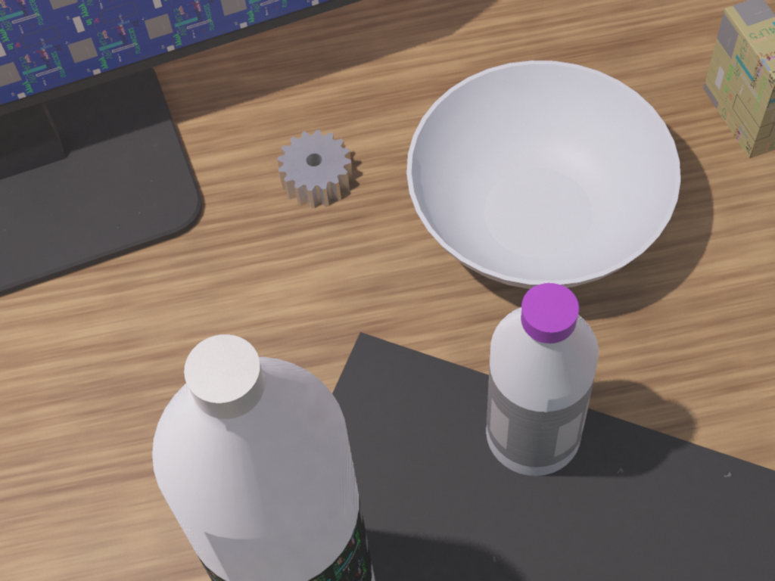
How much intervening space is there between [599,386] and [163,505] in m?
0.291

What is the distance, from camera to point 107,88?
0.963 metres

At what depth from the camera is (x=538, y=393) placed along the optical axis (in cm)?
70.4

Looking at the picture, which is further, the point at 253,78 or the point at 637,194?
the point at 253,78

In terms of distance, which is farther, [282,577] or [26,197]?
[26,197]

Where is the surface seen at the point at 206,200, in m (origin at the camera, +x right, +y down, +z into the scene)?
(-0.130, -0.065, 0.921)

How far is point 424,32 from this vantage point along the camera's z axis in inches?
38.91

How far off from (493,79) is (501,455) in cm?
26.9

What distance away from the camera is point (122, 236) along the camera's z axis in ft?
2.944

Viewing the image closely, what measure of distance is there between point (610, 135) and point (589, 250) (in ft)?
0.285

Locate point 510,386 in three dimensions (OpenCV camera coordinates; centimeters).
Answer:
(6.8, 5.3, 70.9)

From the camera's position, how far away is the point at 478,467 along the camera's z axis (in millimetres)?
811

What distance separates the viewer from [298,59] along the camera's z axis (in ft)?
3.219

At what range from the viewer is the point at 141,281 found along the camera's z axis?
890mm

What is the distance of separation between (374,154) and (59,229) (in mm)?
231

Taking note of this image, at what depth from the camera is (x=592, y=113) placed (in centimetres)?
90.3

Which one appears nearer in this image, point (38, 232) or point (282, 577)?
point (282, 577)
